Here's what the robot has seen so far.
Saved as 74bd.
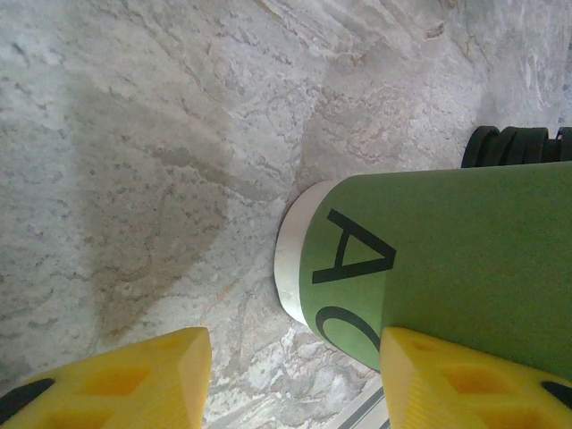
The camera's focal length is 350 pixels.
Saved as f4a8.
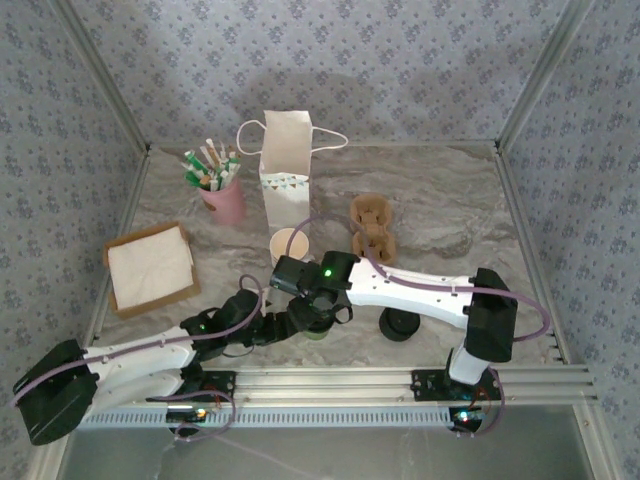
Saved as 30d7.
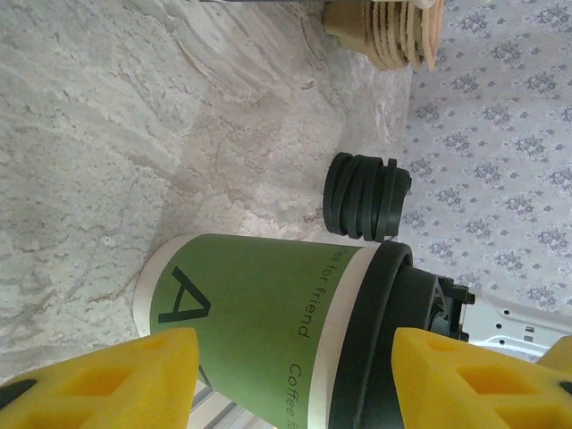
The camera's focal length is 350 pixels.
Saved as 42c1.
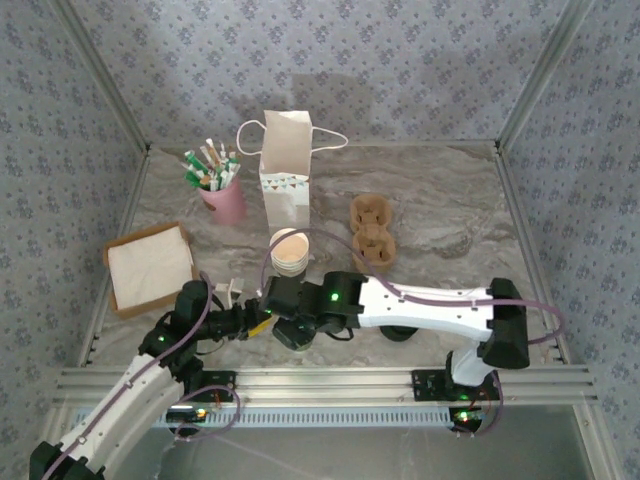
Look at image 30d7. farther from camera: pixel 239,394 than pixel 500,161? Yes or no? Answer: No
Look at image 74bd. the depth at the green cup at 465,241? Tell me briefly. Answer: 0.078 metres or so.
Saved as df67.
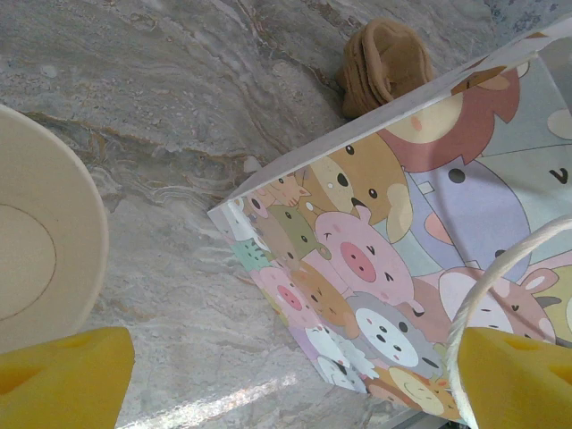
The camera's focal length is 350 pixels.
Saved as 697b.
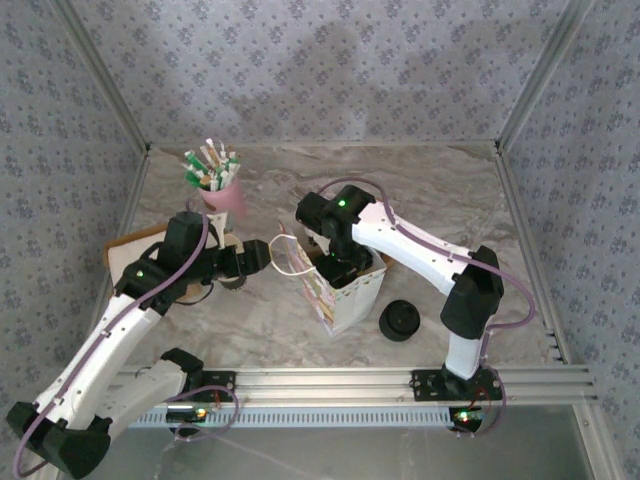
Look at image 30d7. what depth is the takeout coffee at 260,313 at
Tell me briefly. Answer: The takeout coffee at 260,313 sits about 0.124 metres away.
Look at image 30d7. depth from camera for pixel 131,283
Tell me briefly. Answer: Pixel 131,283 sits about 0.159 metres away.
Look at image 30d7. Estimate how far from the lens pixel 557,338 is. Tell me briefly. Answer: It's 0.371 metres away.
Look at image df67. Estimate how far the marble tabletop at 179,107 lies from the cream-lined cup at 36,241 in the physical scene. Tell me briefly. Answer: Best guess: 0.176 metres.
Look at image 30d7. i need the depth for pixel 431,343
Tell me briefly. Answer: It's roughly 0.079 metres from the lens.
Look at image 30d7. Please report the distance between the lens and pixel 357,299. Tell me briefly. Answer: Pixel 357,299 sits about 0.116 metres away.
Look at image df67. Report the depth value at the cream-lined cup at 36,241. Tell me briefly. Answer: It's about 0.185 metres away.
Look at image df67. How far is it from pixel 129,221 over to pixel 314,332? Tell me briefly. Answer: It comes to 0.179 metres.
